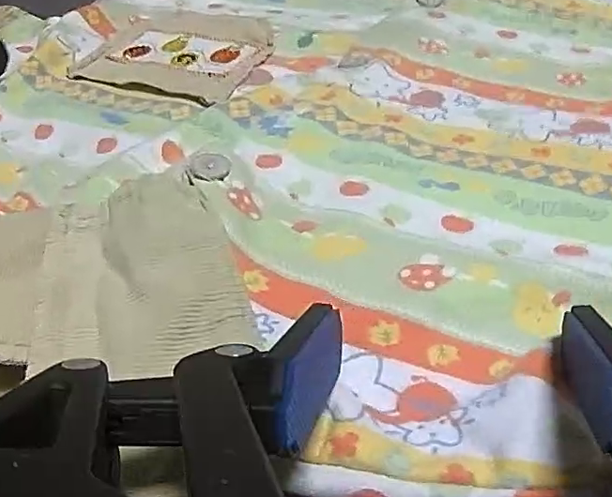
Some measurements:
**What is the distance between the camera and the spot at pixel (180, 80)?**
About 27.7 centimeters.

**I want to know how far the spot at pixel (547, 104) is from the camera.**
Estimated at 23.8 centimeters.

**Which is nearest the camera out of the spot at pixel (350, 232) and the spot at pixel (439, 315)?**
That would be the spot at pixel (439, 315).

